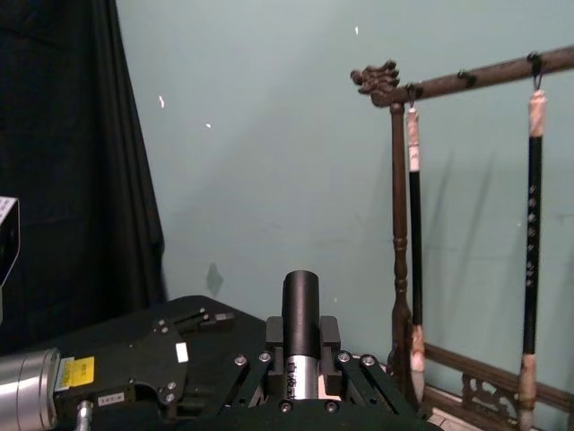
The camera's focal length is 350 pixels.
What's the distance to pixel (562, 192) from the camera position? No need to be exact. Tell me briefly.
0.31 m or so.

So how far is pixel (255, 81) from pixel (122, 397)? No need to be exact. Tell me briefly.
Roughly 0.48 m in a straight line.

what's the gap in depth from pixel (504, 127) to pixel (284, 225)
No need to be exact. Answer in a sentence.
My estimate is 0.24 m.

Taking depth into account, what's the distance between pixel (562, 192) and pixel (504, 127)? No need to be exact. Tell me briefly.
About 0.08 m.

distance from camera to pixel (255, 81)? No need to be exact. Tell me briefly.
Estimated at 0.57 m.

